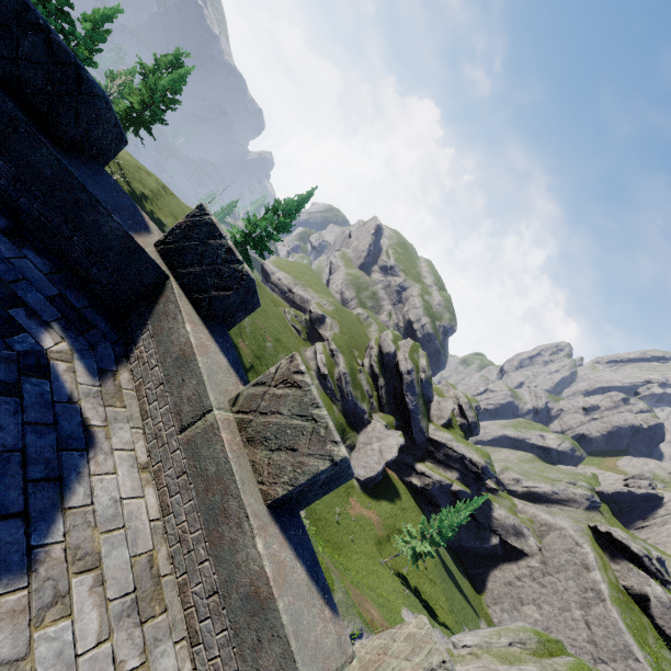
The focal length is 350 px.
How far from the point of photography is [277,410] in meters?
3.93

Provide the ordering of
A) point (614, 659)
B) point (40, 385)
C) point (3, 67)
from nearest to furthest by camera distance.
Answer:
point (40, 385) → point (3, 67) → point (614, 659)

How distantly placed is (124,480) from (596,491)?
89.9m

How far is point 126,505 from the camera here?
3.53 m

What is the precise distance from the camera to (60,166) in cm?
439

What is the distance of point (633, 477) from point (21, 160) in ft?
329

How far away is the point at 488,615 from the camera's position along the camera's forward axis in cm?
5055

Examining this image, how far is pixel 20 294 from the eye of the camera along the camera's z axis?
3982 millimetres

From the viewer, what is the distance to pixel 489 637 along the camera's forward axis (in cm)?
1855

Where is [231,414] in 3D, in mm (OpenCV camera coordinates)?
(-1230, 947, 4150)

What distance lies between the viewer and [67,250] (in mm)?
4753

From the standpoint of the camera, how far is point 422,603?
35250mm

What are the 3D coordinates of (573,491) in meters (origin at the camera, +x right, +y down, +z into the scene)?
(44.41, 29.19, 65.09)

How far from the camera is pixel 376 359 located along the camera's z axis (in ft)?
194

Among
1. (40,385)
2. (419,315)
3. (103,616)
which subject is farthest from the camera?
(419,315)

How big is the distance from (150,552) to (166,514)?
359 mm

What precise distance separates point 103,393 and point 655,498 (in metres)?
95.9

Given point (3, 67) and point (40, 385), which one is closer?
point (40, 385)

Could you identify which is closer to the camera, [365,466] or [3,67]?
[3,67]

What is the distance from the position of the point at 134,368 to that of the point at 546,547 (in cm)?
6795

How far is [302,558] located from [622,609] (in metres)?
63.4

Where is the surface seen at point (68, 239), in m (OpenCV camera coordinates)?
(-3.57, -1.28, 4.71)

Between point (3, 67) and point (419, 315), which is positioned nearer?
point (3, 67)
